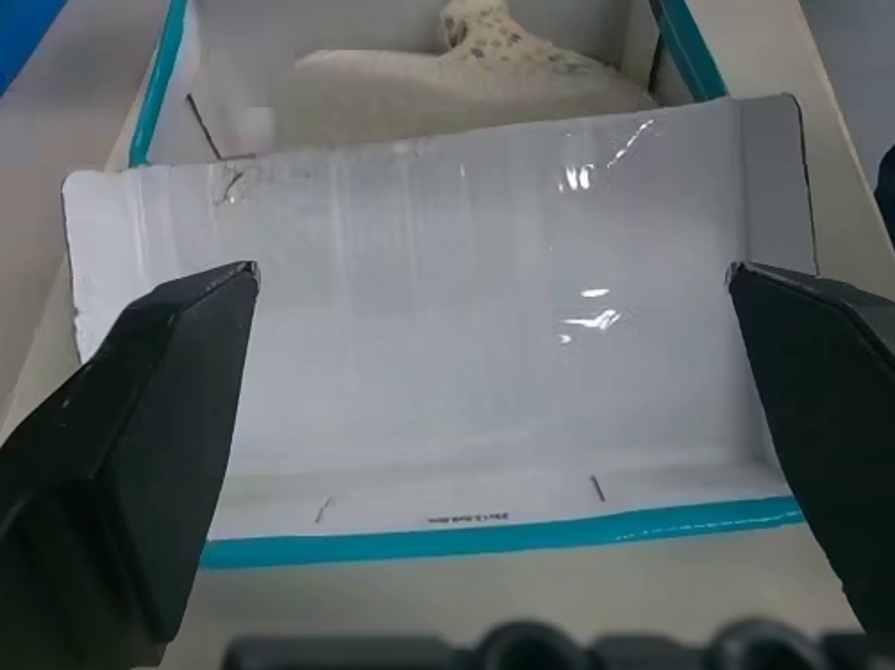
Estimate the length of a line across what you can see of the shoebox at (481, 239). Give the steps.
True span ≈ 23.9 cm
Edges: (74, 280), (808, 208)
Span in pixels = √((808 - 74)² + (280 - 208)²) = 738 px
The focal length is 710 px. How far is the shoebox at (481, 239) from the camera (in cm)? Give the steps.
Distance from the camera = focal length · true span / span in pixels = 710 · 23.9 / 738 = 23.0 cm
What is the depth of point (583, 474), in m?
0.25
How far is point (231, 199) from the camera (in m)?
0.24
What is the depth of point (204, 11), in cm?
32.9
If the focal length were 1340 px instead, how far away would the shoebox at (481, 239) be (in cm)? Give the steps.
Distance from the camera = focal length · true span / span in pixels = 1340 · 23.9 / 738 = 43.4 cm
